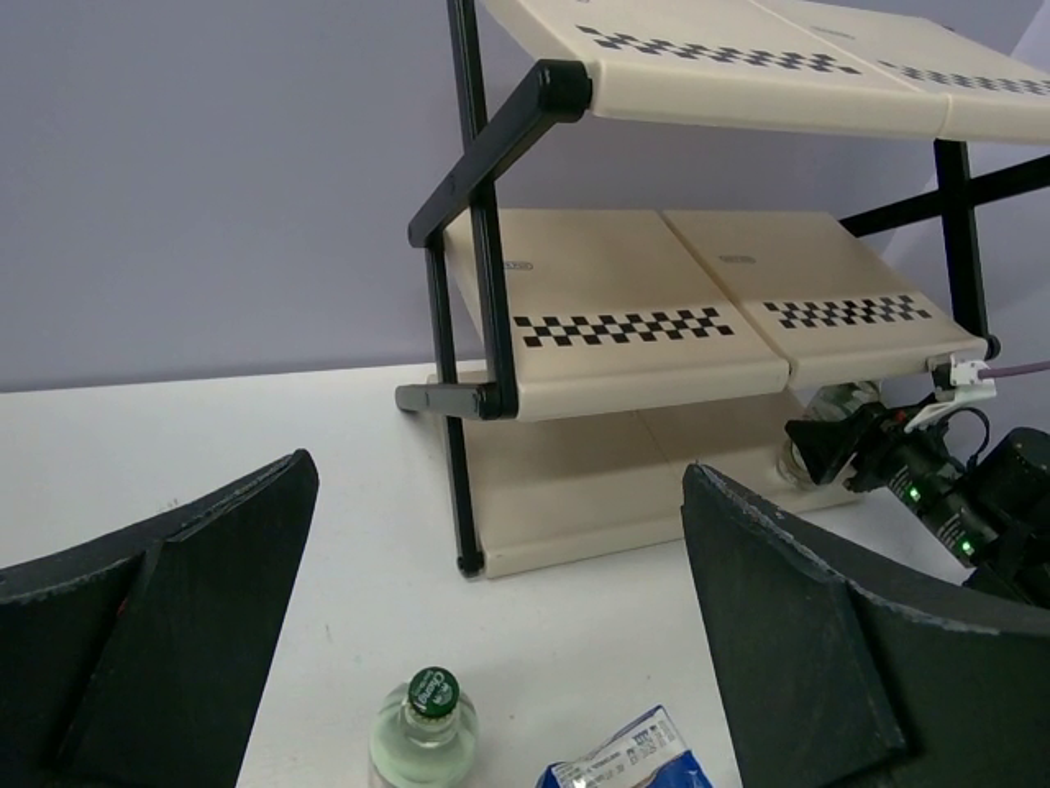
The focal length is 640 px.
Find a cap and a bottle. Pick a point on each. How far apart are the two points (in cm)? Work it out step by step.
Cap: at (432, 688), depth ≈ 33.8 cm
Bottle: at (424, 731), depth ≈ 33.5 cm
Gap in the image plane ≈ 2.2 cm
Depth gap = 33.8 − 33.5 = 0.3 cm
Total distance = √(gap in the image plane² + depth gap²) = √(2.2² + 0.3²) = 2.2 cm
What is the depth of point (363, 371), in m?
0.745
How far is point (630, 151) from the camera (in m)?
0.678
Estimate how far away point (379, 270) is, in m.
0.677
